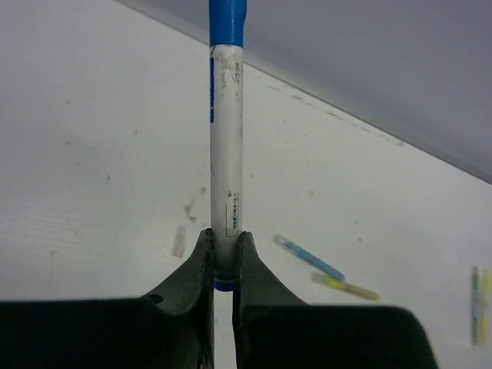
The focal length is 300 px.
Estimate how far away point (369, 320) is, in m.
0.032
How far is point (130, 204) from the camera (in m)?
0.325
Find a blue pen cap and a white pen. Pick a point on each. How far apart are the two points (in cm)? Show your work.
Blue pen cap: at (228, 18), depth ≈ 11.5 cm
White pen: at (228, 154), depth ≈ 12.4 cm
Difference in the image plane ≈ 5.2 cm
Depth difference = 12.4 - 11.5 = 0.9 cm
Distance = sqrt(difference in the image plane^2 + depth difference^2) = sqrt(5.2^2 + 0.9^2) = 5.3 cm
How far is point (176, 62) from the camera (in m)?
0.386
